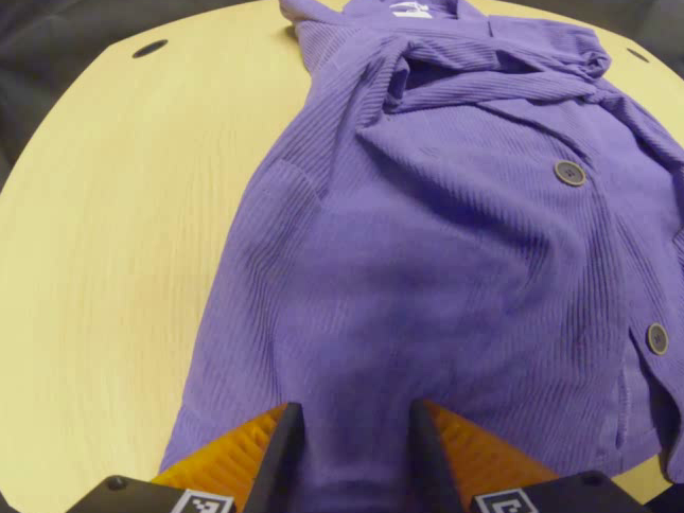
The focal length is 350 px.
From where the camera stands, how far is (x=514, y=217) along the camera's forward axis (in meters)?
0.16

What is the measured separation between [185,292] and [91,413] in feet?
0.36

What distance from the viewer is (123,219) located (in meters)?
0.20

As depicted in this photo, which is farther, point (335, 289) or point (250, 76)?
point (250, 76)

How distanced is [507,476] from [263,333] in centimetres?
12.3

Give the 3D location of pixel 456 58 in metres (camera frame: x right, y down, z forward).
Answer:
(0.086, -0.175, 0.210)

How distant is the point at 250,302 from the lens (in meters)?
0.16

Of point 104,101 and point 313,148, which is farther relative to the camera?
point 104,101

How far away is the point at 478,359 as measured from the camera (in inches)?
5.57

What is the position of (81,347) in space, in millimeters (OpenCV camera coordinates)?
(-167, 62, 161)

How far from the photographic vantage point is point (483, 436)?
3.98 inches

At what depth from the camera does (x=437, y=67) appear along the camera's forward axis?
219 mm

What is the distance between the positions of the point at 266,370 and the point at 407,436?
7.3cm

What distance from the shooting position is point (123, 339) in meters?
0.16

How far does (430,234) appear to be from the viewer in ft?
0.55

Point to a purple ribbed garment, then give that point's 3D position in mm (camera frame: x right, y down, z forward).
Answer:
(441, 244), at (50, -7, 166)

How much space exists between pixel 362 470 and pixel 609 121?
356 millimetres

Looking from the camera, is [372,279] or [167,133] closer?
[372,279]

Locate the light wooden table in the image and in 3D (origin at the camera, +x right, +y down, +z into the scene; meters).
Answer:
[102,255], at (-0.163, -0.003, 0.190)
